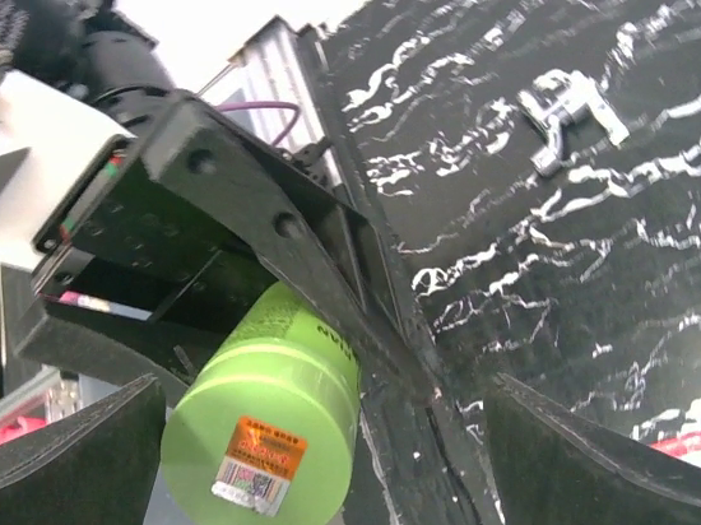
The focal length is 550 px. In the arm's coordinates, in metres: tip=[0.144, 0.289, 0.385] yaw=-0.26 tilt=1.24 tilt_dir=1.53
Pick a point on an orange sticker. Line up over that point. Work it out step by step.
Orange sticker: pixel (268, 449)
Spot straight below the gripper: (324, 382)
Gap right in the picture ≈ -0.009 m
Gap up in the picture ≈ -0.018 m
Picture right, in the arm's axes = (cos(yaw), sin(yaw)) = (cos(-0.26), sin(-0.26)) = (0.966, -0.257)
Picture up, in the arm's axes = (-sin(yaw), cos(yaw)) = (0.257, 0.966)
Move = gap right × picture right + gap up × picture up = -0.009 × (0.966, -0.257) + (-0.018) × (0.257, 0.966) = (-0.013, -0.015) m
Target = tip + move = (0.144, 0.289) + (-0.013, -0.015) = (0.131, 0.274) m
Distance to move = √((-0.013)² + (-0.015)²) = 0.01985 m
Already lined up (within 0.02 m)? 0.01985 < 0.02, so yes
